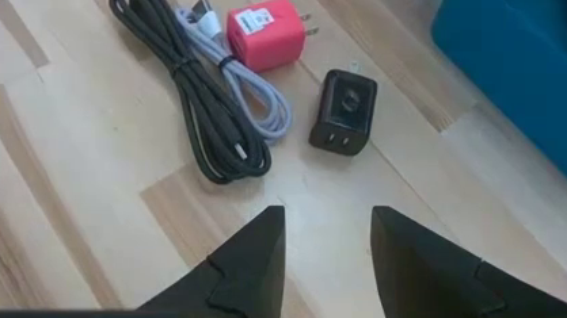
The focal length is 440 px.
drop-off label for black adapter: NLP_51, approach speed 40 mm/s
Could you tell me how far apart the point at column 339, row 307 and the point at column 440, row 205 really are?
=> 90 mm
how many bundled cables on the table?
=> Two
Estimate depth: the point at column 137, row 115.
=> 259 mm
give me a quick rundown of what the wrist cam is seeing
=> Light wood surface with a bundled black cable, a bundled pale grey-lavender cable, and a pink and a black plug adapter near the top. Part of a blue object shows in the upper right corner. Two dark gripper fingers come in from the bottom edge.
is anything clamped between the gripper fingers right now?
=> No, nothing between them
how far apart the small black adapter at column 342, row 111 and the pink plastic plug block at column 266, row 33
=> 65 mm
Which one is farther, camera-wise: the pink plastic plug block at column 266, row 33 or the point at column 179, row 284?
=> the pink plastic plug block at column 266, row 33
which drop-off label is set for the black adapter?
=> NLP_51
